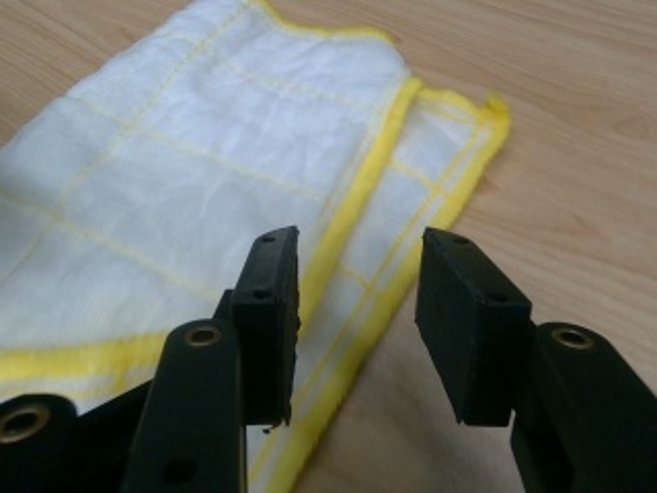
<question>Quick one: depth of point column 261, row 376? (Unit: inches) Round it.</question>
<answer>3 in or so.</answer>
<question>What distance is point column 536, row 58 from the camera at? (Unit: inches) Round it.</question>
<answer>That's 8 in.</answer>
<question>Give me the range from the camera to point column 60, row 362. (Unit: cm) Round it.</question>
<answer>Approximately 13 cm.</answer>
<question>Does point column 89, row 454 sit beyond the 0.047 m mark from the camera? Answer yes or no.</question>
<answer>Yes</answer>
